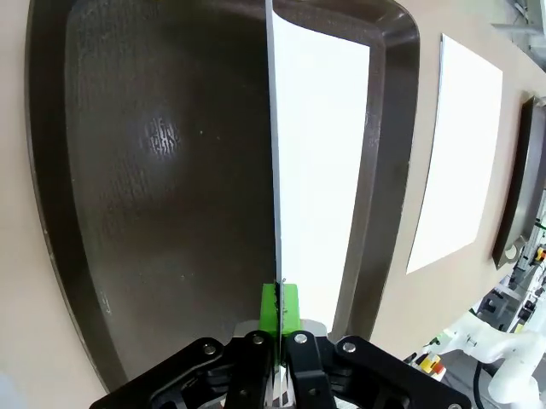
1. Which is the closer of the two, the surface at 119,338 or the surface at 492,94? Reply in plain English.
The surface at 119,338, I think.
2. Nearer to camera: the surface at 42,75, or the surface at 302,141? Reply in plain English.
Going with the surface at 42,75.
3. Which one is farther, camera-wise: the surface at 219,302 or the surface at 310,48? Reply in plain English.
The surface at 219,302 lies farther out.
